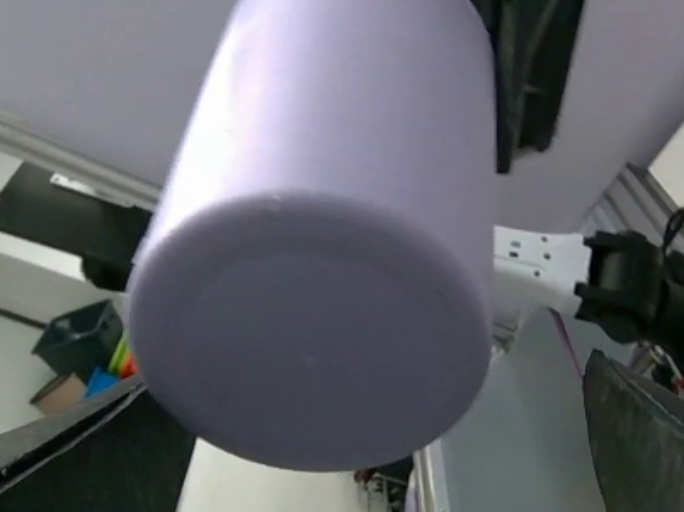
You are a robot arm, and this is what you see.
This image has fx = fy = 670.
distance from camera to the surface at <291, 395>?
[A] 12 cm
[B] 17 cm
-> A
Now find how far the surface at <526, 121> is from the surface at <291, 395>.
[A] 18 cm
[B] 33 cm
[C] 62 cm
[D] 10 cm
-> A
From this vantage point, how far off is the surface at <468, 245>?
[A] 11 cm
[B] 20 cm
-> A
